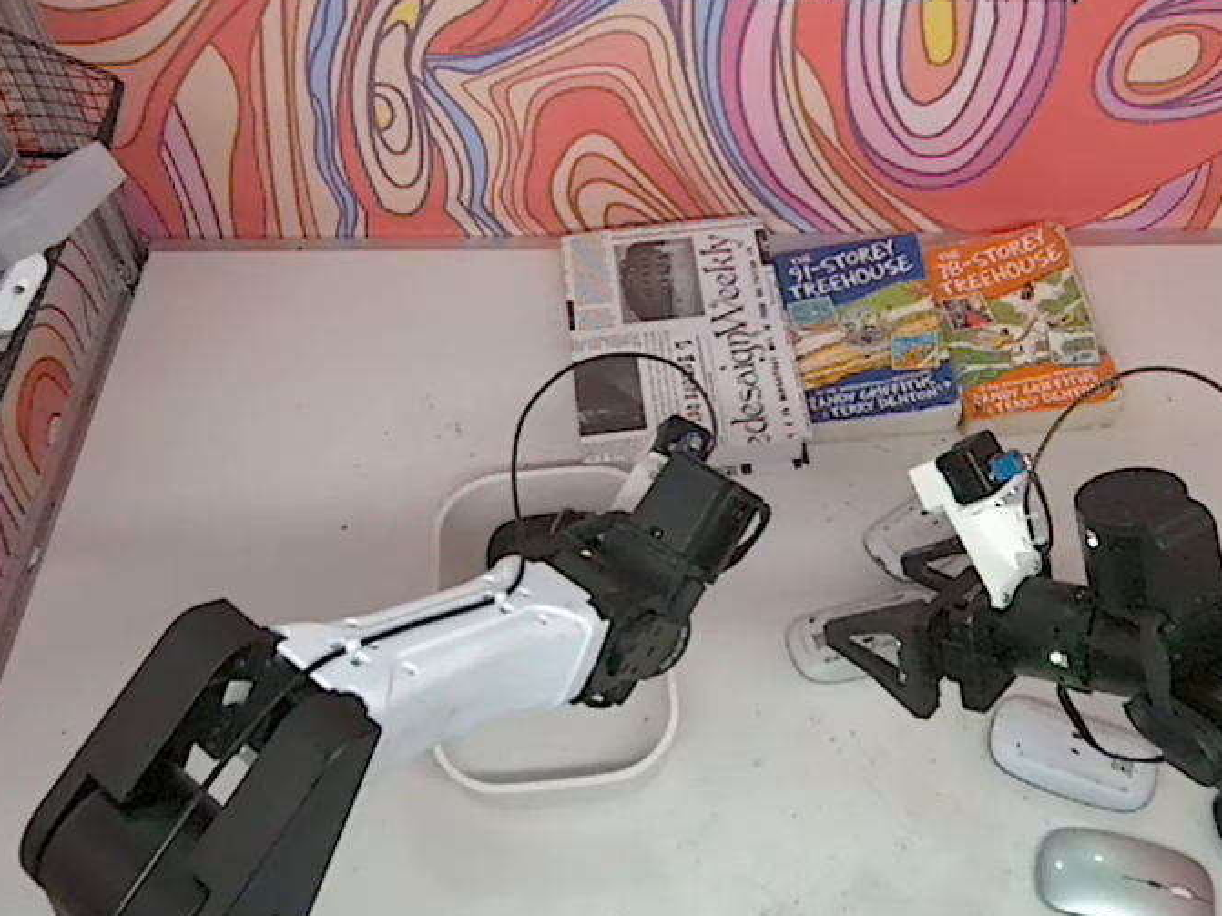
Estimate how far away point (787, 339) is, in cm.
110.4
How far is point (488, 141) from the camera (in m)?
1.180
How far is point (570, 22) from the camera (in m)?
1.095
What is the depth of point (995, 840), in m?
0.880
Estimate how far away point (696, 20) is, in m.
1.098
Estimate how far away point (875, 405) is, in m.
1.075
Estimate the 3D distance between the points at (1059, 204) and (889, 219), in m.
0.160
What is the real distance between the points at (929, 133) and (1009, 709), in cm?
51.4
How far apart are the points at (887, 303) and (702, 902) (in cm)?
51.7
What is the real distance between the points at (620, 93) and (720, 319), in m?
0.214
